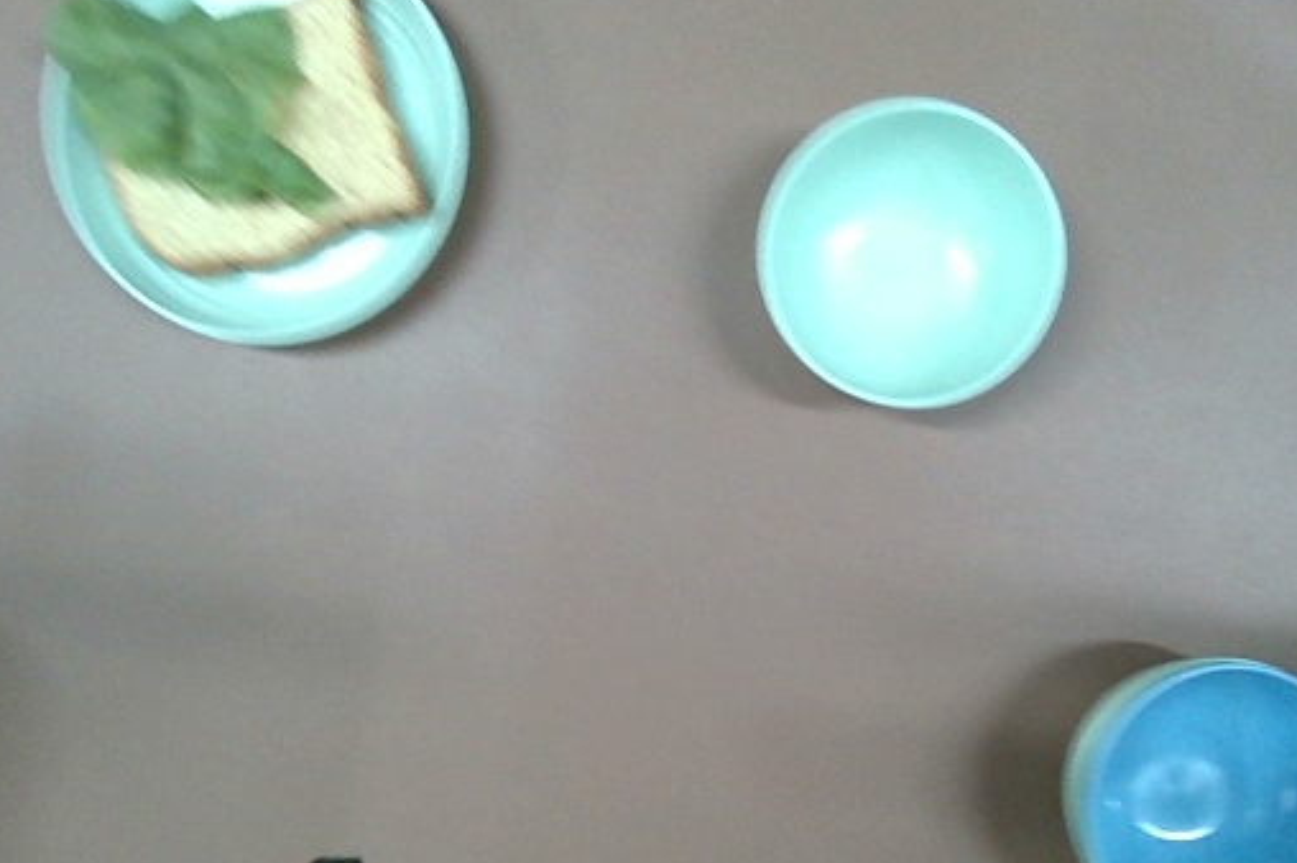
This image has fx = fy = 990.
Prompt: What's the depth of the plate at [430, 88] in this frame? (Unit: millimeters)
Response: Estimated at 474 mm.

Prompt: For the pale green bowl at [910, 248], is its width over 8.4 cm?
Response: yes

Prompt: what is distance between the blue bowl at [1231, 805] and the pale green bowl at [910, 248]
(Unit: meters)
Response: I'd say 0.317 m.

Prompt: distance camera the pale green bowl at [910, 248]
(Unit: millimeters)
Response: 476 mm from the camera.

